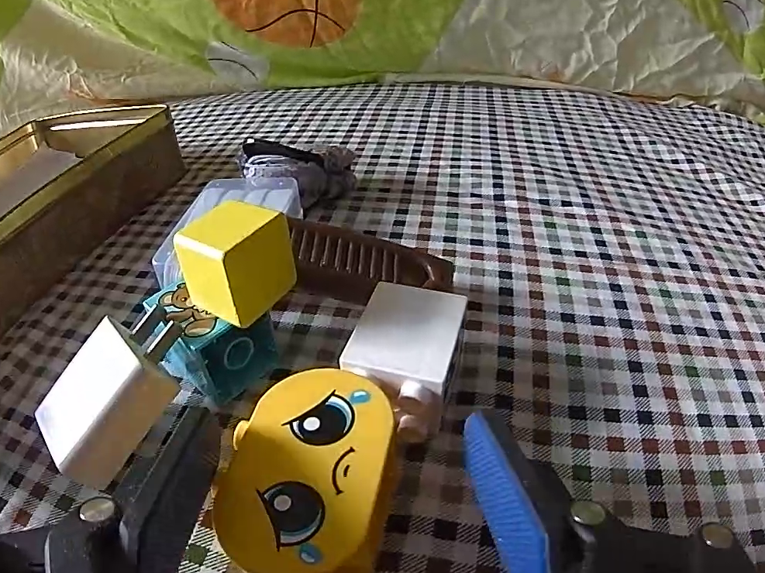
Prompt: Exceeds 2 inches in width: the yellow face block seen at (237, 260)?
Response: no

Prompt: distance camera the yellow face block seen at (237, 260)
Response: 5.4 inches

Prompt: Estimate depth: the yellow crying-face toy seen at (305, 488).
Response: 4.1 inches

Prompt: Judging from the image, how far is the yellow crying-face toy seen at (305, 488) from the yellow face block seen at (237, 260)?
Response: 2.6 inches

